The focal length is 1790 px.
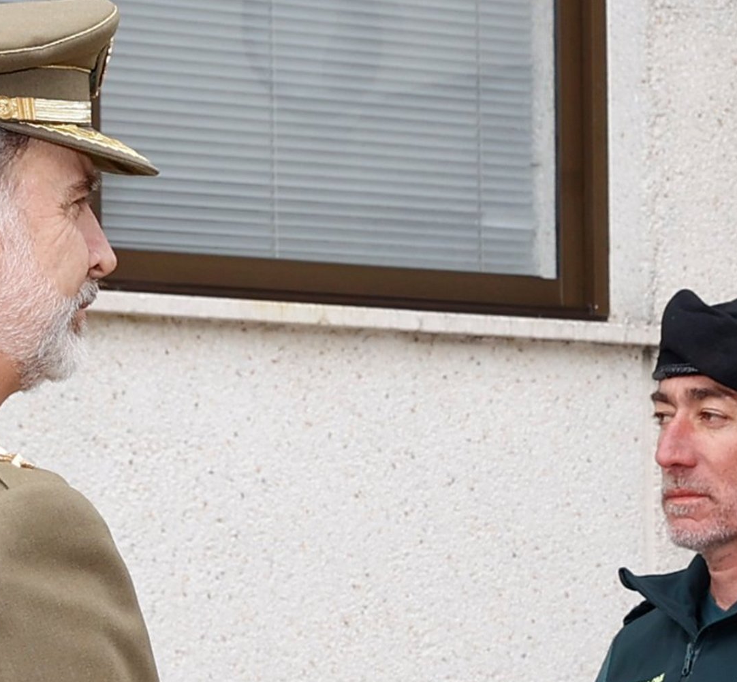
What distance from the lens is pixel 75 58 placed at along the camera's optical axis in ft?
5.63

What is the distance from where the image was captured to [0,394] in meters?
1.68

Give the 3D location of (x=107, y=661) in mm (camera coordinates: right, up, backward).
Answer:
(-209, -257, -1422)

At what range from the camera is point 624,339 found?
13.6ft

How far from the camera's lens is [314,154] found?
410 centimetres

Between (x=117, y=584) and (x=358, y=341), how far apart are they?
2433mm

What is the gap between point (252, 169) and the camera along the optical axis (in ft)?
13.2

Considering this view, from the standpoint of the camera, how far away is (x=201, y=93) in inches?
156

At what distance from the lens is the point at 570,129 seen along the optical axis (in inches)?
170

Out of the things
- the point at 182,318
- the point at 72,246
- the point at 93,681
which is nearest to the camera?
the point at 93,681

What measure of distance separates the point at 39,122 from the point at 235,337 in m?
2.09

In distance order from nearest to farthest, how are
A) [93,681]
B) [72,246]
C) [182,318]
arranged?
[93,681]
[72,246]
[182,318]

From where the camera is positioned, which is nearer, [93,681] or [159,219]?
[93,681]

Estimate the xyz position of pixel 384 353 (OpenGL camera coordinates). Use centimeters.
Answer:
(3, -3, -391)

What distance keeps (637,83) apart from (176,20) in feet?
3.66

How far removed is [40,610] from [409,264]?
2.83 metres

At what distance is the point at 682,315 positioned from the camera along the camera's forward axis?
302cm

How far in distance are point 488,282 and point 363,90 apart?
1.75ft

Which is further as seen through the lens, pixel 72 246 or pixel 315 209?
pixel 315 209

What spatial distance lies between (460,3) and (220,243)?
894 mm

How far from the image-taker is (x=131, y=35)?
3.90 m

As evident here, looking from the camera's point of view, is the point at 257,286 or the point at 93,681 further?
the point at 257,286

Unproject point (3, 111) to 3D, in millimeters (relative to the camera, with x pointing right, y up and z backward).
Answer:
(-335, 211, -1631)
